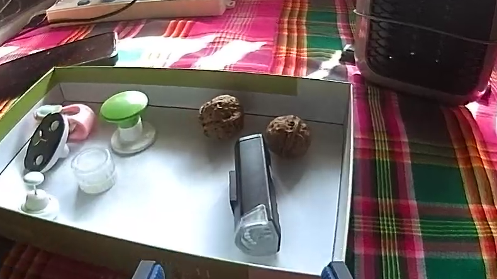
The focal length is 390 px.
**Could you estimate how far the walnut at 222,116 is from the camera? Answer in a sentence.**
The walnut at 222,116 is at a depth of 24.2 cm.

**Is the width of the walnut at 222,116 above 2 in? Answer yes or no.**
No

